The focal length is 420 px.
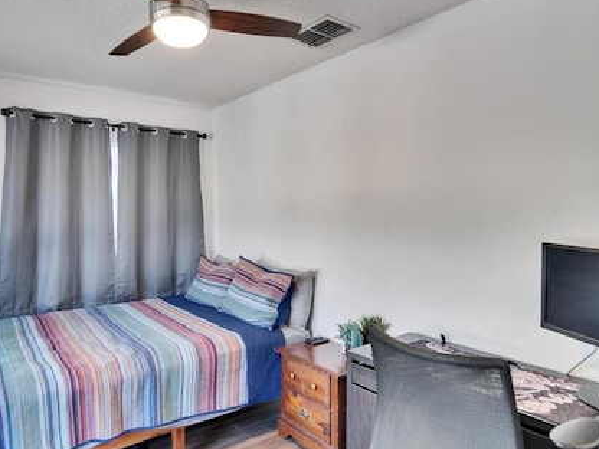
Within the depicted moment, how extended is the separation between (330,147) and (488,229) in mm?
1243

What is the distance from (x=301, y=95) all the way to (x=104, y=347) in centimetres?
221

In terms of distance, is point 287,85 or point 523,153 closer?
point 523,153

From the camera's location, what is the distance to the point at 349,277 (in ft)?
9.43

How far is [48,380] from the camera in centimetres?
199

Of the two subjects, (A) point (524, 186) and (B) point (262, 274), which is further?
(B) point (262, 274)

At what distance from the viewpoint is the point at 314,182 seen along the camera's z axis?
313 centimetres

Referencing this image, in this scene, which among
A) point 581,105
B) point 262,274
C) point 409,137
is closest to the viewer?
point 581,105

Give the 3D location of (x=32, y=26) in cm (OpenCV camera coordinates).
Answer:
(-149, -110, 226)

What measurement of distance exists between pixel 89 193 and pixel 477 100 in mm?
2944

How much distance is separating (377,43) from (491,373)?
6.84 feet

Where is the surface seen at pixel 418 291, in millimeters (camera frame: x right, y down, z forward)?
(661, 378, 2443)

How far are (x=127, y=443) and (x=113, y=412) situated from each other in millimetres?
229

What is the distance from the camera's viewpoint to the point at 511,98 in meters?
2.05

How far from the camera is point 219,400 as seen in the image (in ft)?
8.26

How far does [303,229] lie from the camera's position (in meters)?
3.26

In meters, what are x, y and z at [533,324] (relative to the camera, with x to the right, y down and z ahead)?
(1.04, 0.45, 1.97)

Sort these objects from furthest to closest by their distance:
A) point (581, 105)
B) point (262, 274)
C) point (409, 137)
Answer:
point (262, 274)
point (409, 137)
point (581, 105)

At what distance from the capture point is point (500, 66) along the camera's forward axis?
2093 millimetres

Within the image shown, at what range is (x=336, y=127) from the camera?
2.95 meters

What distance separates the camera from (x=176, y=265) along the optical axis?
12.9ft

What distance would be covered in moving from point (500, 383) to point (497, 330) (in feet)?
3.18
